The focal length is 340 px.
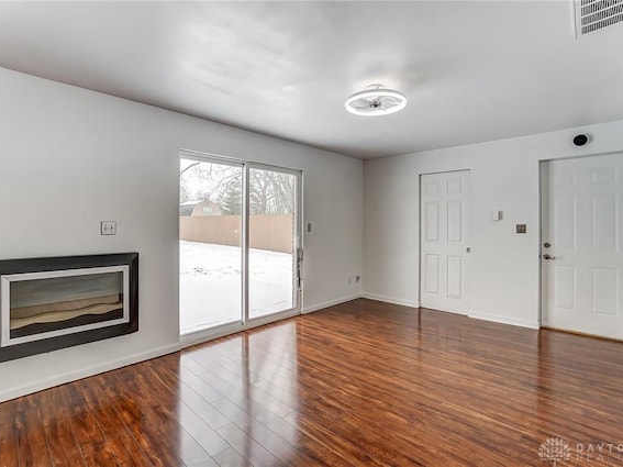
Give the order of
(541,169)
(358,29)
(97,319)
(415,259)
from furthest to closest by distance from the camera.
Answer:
(415,259), (541,169), (97,319), (358,29)

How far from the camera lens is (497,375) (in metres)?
3.02

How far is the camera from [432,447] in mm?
2047

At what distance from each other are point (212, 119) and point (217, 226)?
1.23 metres

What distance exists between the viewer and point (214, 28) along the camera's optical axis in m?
2.02

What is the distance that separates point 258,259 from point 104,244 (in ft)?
6.19

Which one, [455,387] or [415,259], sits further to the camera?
[415,259]

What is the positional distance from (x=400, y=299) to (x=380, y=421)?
3.61m

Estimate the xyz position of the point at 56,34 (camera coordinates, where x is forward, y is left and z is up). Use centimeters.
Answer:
(211, 161, 125)

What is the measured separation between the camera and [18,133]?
262cm

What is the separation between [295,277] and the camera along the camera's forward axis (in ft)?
16.5

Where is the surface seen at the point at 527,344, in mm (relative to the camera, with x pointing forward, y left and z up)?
(3809, -2439, -1250)

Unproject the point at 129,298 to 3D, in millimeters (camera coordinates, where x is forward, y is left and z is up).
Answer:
(3162, 1722, -612)

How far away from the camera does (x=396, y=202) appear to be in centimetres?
579

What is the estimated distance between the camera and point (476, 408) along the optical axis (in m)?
2.48

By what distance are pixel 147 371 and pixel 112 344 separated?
16.8 inches

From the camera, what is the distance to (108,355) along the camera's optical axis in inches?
122

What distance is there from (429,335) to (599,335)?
2016mm

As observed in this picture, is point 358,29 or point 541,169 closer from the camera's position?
point 358,29

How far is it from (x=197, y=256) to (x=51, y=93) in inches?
78.1

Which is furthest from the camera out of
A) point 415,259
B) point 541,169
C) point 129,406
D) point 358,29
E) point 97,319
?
point 415,259

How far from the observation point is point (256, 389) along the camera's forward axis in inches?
108

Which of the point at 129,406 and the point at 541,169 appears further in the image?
the point at 541,169
